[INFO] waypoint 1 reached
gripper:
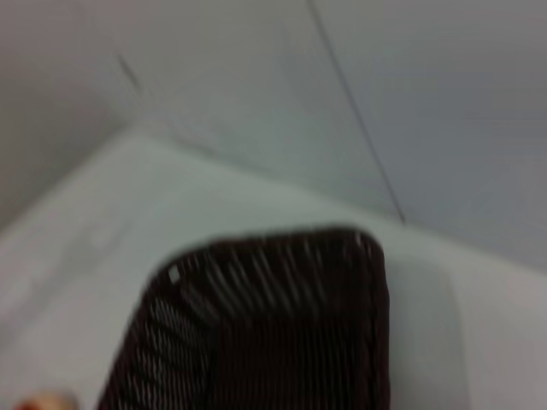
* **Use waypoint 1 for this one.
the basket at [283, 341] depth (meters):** 0.510
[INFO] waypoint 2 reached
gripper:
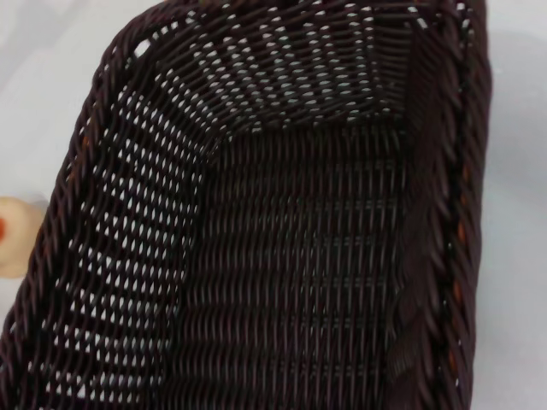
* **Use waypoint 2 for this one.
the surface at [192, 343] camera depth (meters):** 0.349
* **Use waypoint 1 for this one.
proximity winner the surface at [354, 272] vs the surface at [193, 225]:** surface at [354, 272]
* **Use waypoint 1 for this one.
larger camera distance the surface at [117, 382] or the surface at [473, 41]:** surface at [117, 382]
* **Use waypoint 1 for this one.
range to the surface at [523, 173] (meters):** 0.378
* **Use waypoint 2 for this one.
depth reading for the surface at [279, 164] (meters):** 0.375
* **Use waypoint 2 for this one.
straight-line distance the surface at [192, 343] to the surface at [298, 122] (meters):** 0.172
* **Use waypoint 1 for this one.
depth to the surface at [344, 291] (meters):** 0.488
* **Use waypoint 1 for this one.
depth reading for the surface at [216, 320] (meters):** 0.552
